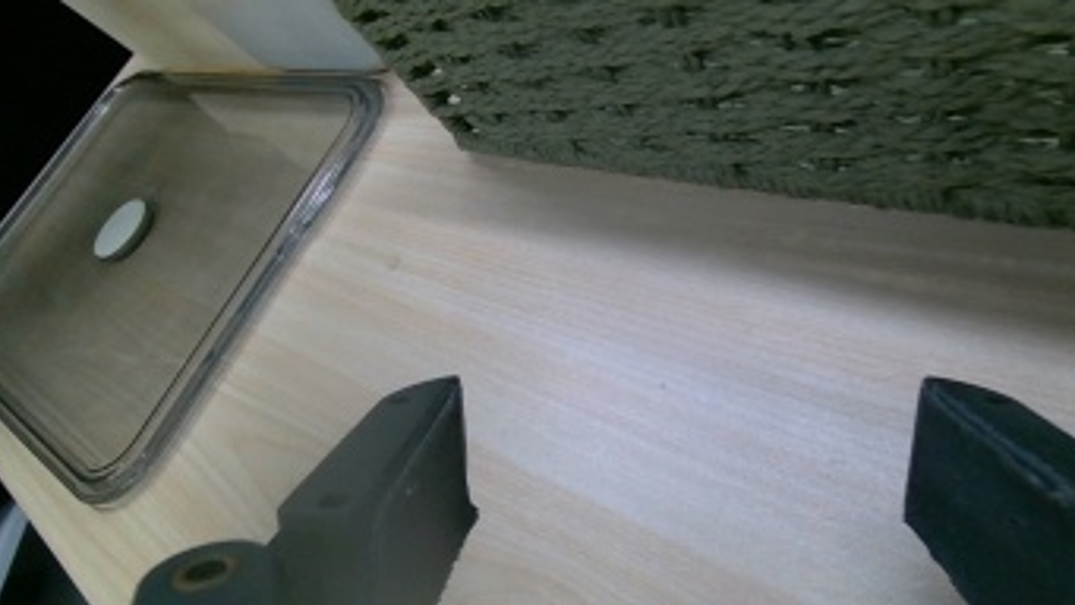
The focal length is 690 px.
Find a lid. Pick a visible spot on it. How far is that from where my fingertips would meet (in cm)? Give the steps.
Where the fingertips would meet: pixel (680, 416), depth ≈ 11.2 cm
Lid: pixel (118, 275), depth ≈ 33.3 cm
Forward = object depth − fingertip depth = 33.3 − 11.2 = 22.1 cm
Right of the fingertips ≈ -25.8 cm
Down from the fingertips ≈ -5.6 cm
Straight-line distance = √(forward² + right² + down²) = √(22.1² + (-25.8)² + (-5.6)²) = 34.4 cm
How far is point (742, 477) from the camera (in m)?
0.148
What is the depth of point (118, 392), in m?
0.283
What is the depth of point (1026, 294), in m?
0.137
